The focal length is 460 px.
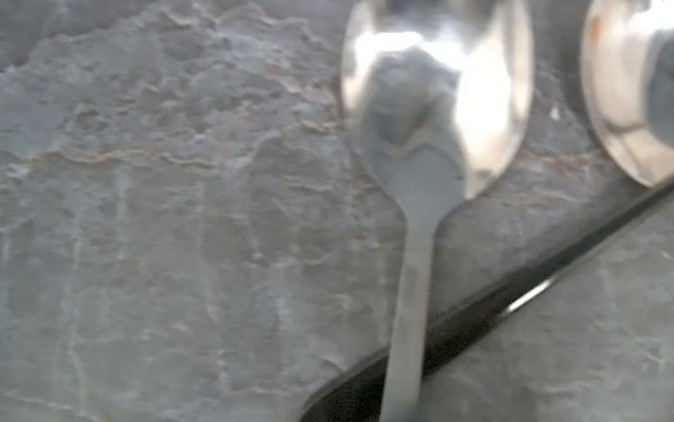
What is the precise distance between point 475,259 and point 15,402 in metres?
0.10

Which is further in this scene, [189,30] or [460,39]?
[189,30]

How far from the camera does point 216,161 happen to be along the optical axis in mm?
108

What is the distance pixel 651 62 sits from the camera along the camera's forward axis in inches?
3.24

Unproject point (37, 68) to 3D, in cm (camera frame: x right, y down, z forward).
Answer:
(-6.2, -2.9, 11.6)

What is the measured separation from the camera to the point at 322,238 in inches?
4.04

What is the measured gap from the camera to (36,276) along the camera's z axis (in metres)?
0.12

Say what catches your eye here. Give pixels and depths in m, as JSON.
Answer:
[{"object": "black-handled spoon", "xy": [569, 249], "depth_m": 0.091}, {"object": "silver spoon", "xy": [662, 66], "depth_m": 0.082}]

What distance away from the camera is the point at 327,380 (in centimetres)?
10.2

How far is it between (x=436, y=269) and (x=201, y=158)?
0.182ft

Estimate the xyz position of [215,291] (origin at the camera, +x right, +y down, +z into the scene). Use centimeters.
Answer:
(-2.4, 1.6, 10.7)

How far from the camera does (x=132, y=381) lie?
111mm

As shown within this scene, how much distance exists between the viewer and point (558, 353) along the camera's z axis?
92 millimetres

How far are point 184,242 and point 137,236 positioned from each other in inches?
0.40

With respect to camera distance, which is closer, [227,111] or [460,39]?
[460,39]

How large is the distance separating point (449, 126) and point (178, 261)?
6.4cm

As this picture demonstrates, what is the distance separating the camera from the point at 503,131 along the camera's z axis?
8.4cm
